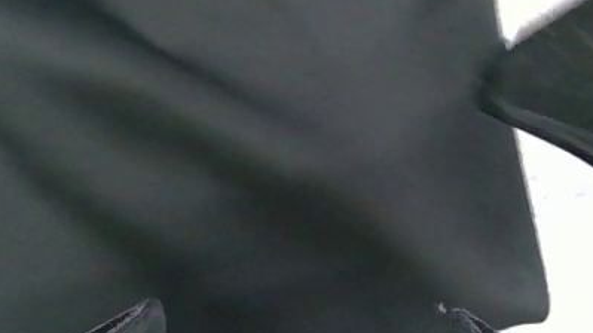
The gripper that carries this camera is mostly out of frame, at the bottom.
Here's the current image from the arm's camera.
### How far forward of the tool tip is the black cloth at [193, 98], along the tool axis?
0.077 m.

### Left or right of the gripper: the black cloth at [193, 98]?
Left.

